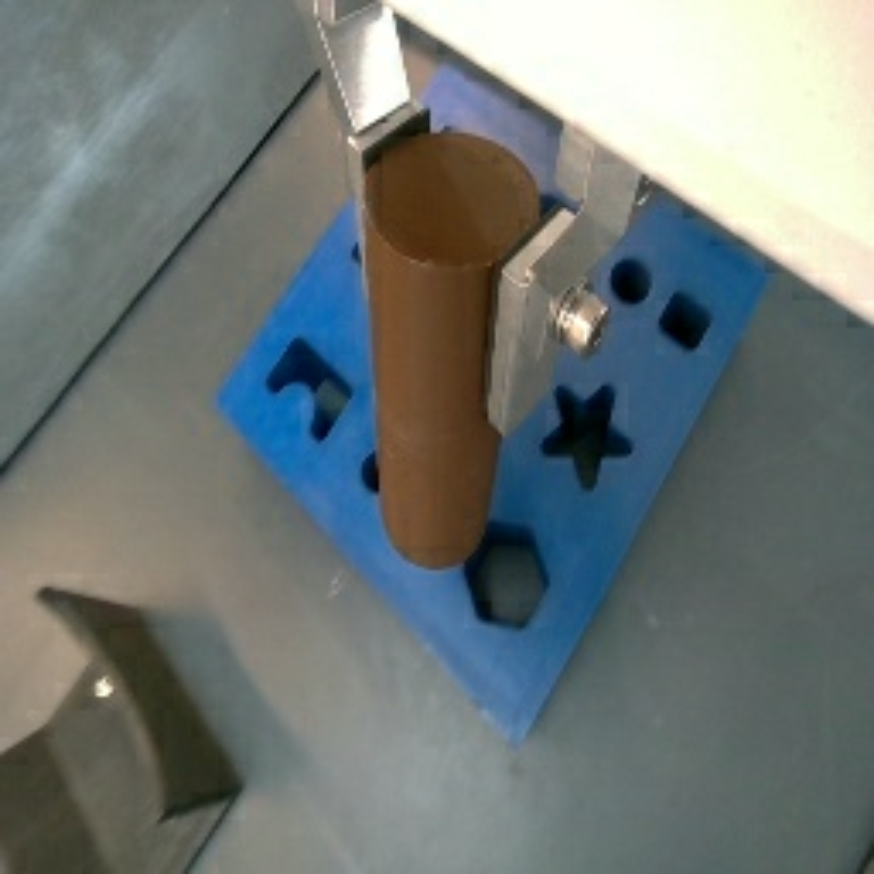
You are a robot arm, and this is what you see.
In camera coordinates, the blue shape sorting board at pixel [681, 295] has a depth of 29.0 cm.
